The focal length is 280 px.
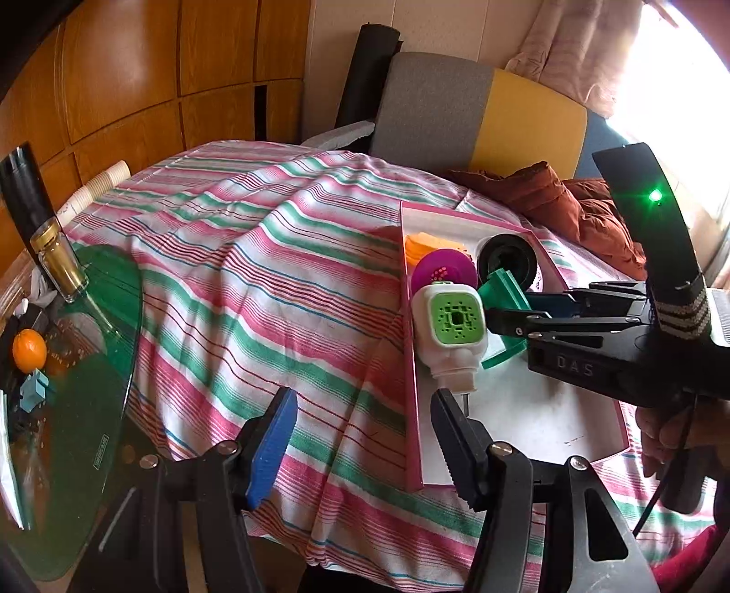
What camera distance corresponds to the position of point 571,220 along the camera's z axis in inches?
14.57

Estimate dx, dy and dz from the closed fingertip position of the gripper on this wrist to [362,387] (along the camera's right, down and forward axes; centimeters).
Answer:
(0.0, 1.1, 5.2)

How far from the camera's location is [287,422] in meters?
0.10

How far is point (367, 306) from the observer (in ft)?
0.79

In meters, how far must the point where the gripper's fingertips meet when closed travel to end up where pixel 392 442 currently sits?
0.06

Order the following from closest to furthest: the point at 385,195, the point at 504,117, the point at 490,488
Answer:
the point at 490,488 < the point at 385,195 < the point at 504,117

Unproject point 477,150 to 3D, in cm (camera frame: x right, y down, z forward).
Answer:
(40.2, -59.0, 79.2)

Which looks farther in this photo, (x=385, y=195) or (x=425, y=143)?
(x=425, y=143)

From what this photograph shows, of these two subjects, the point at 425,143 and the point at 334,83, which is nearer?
the point at 425,143

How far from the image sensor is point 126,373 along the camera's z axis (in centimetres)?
16.6

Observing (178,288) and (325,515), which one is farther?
(178,288)

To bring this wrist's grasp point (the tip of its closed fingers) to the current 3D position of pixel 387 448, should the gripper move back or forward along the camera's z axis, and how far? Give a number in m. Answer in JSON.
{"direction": "forward", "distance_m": 0.028}

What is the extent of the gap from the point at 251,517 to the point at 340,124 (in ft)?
4.13

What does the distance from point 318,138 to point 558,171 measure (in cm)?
81.2

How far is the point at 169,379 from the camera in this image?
16.1cm

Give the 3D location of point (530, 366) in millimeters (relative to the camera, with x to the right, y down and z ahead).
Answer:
(82, 23, 119)

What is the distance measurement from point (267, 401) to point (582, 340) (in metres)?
0.18

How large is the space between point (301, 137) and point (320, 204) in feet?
3.98

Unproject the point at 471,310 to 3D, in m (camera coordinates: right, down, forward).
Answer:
(0.072, -0.005, 0.176)

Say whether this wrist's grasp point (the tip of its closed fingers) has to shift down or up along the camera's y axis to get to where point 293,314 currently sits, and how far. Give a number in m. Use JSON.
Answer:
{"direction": "up", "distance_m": 0.038}

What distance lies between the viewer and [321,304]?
234 millimetres

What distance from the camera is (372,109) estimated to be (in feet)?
2.88

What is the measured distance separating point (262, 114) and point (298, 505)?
50.23 inches

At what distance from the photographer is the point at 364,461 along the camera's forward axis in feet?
0.49

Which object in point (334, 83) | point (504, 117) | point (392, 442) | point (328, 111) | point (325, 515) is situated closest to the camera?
point (325, 515)

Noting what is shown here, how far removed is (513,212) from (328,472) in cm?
48.8

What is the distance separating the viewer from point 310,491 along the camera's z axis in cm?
13.8
